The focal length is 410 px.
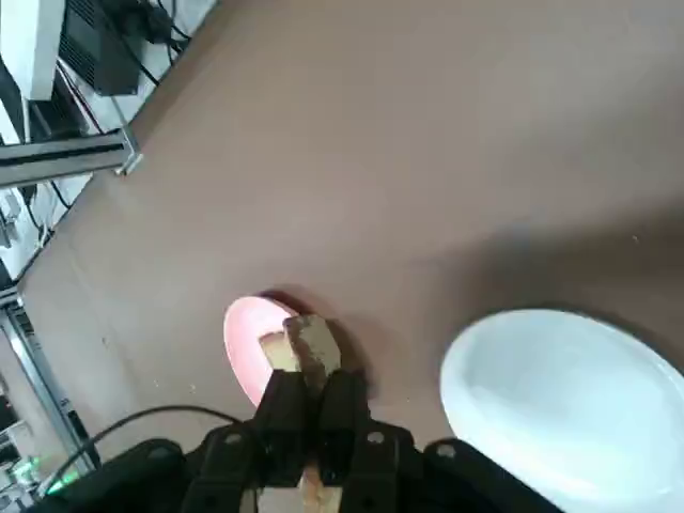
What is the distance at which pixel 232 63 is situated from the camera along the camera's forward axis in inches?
16.42

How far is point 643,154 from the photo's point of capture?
0.237 metres

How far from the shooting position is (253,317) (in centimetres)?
52.9

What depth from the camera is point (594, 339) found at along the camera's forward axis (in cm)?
27.9

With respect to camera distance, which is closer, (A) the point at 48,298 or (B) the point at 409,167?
(B) the point at 409,167

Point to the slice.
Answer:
(314,343)

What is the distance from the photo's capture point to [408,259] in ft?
1.197

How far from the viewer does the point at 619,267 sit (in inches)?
10.41

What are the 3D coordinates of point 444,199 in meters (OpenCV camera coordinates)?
(0.077, -0.048, 0.324)

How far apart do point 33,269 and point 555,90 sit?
141.3cm

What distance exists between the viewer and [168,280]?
2.200ft

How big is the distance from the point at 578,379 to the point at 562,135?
0.175m

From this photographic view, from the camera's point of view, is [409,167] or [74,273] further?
[74,273]

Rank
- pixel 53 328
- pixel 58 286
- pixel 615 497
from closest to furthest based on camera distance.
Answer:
pixel 615 497 < pixel 58 286 < pixel 53 328

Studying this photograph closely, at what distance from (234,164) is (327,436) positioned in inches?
16.05

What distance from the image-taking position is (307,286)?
18.18 inches

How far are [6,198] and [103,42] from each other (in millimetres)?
869

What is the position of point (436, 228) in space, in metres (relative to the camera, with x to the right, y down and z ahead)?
(0.074, -0.027, 0.337)
